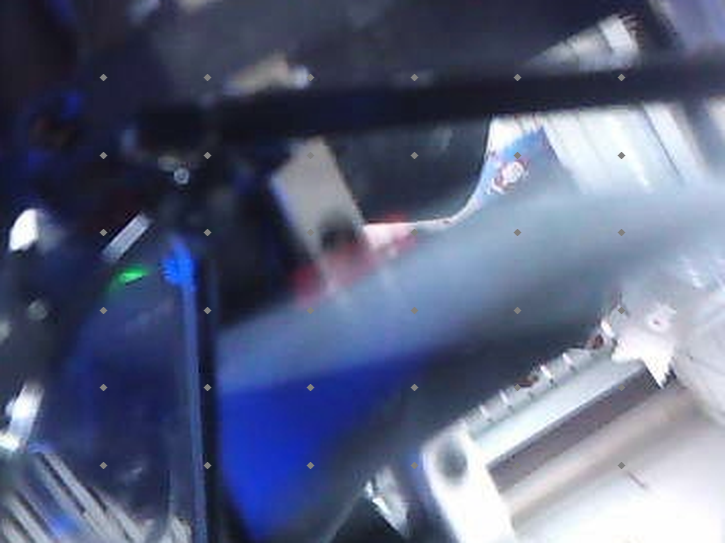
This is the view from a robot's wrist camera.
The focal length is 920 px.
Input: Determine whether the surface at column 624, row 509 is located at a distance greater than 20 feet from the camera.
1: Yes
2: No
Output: 2
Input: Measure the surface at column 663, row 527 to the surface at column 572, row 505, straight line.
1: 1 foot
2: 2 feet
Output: 1
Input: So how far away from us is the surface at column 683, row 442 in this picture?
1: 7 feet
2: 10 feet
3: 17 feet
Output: 2
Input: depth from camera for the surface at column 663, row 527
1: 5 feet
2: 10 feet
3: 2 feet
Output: 2
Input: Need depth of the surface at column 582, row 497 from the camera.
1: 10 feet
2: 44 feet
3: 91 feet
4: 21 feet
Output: 1
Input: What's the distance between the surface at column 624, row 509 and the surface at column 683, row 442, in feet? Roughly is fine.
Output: 1 foot
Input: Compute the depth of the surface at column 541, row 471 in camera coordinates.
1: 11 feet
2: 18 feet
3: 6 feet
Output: 1
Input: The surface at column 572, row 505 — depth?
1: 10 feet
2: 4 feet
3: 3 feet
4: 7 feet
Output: 1
